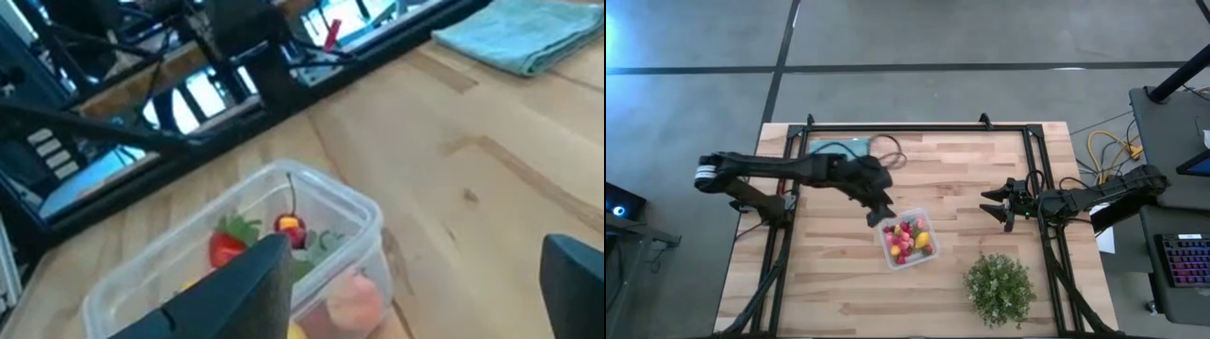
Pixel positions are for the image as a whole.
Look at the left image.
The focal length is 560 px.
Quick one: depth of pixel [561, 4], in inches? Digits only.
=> 22.9
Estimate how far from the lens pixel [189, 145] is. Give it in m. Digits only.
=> 0.750
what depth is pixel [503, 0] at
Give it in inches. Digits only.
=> 26.9
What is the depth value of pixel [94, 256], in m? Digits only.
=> 0.667
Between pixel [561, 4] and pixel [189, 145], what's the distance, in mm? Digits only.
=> 481
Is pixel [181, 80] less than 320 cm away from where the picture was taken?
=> Yep.
